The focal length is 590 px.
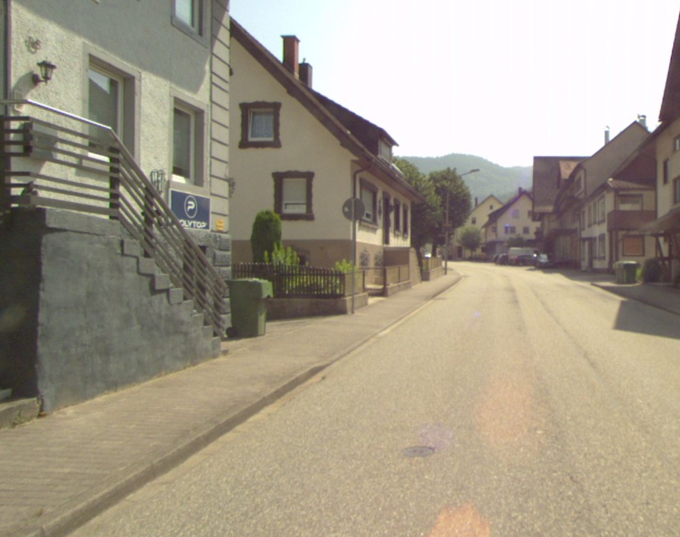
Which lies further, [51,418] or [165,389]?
[165,389]

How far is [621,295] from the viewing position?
67.0 ft

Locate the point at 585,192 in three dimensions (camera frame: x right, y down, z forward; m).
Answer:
(22.16, -6.88, 49.49)

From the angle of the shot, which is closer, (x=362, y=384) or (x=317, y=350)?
(x=362, y=384)

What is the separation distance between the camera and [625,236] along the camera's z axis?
35450 mm

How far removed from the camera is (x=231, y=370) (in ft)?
29.7

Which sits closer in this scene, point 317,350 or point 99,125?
point 99,125

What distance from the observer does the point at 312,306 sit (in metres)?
15.6

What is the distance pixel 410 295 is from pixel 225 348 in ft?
37.2

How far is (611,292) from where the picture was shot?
22.3m

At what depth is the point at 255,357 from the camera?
10.0m

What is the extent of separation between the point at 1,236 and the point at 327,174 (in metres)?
15.1

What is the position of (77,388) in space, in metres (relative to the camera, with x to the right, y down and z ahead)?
(-2.36, 1.15, 6.60)

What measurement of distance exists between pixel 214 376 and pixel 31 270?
3.04m

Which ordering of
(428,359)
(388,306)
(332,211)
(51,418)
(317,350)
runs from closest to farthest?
(51,418), (428,359), (317,350), (388,306), (332,211)

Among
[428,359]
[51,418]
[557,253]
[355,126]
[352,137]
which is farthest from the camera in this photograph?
[557,253]

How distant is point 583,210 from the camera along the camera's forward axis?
162 feet

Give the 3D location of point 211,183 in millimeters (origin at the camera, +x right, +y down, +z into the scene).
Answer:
(-2125, -1564, 11789)

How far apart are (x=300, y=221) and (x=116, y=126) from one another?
1149 centimetres

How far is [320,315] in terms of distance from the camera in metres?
15.6

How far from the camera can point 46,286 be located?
6264 millimetres

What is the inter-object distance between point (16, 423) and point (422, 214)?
149 feet

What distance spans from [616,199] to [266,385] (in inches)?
1231
